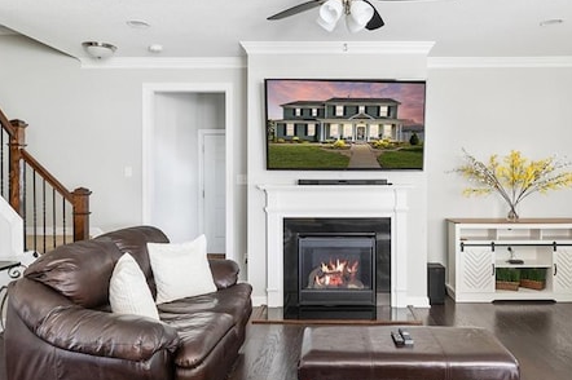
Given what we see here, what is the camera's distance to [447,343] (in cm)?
246

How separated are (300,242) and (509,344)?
210 centimetres

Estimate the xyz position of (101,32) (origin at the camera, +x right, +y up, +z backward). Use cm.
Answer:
(-171, 147, -433)

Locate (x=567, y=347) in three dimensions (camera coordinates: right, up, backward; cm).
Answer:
(225, -126, -341)

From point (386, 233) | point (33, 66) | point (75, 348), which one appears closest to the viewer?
point (75, 348)

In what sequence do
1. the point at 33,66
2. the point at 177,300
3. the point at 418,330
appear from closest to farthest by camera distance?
the point at 418,330 < the point at 177,300 < the point at 33,66

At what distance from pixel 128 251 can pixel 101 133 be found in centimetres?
265

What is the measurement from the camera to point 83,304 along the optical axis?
102 inches

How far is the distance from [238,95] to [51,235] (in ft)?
9.17

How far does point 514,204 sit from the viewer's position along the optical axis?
4.88 m

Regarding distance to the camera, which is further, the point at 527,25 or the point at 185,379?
the point at 527,25

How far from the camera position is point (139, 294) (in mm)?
2649

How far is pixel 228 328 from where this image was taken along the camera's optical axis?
2.82 m

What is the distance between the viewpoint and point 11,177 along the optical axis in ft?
14.4

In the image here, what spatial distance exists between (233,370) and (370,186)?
7.19 ft

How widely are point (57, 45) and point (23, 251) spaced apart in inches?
83.2

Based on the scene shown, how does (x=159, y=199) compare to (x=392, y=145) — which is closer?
(x=392, y=145)

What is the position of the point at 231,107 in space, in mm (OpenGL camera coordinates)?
(-619, 948, -5203)

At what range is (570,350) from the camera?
3.33 meters

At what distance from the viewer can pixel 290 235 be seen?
15.1 feet

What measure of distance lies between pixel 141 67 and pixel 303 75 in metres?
1.98

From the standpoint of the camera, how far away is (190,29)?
4130mm

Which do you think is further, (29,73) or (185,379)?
(29,73)
